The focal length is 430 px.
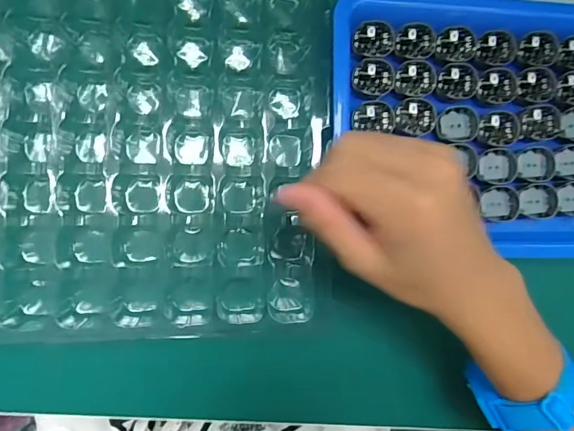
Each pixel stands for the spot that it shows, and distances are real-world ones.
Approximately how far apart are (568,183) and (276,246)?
0.21 m

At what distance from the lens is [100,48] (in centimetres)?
27.3

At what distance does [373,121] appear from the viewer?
11.35 inches

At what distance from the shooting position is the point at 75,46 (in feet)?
0.88

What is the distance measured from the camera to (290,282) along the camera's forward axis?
11.22 inches

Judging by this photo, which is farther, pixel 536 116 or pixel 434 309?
pixel 536 116

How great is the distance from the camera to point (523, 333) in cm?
22.8

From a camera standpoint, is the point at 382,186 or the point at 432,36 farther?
the point at 432,36

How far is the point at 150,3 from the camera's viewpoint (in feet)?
0.93

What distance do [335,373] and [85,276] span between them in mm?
182

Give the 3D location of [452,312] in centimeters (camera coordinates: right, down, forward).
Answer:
(8.3, 4.8, 21.9)

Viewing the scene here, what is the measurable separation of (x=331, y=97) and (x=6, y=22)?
0.21 meters

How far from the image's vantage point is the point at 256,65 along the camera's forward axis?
0.944ft

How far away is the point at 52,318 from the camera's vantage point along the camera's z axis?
0.26 metres

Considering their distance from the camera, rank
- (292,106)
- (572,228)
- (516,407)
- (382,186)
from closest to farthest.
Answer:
(382,186), (516,407), (292,106), (572,228)

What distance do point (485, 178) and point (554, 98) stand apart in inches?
3.01

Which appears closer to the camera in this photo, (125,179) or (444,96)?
(125,179)

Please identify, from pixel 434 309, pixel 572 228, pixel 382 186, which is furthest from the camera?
pixel 572 228

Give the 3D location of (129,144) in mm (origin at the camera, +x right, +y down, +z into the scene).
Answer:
(-102, -46, 269)

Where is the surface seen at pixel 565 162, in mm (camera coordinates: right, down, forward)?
(197, -38, 312)

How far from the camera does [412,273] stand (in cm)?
20.4

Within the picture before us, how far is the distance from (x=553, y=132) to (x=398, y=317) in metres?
0.17

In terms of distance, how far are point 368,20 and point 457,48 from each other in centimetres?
6.6
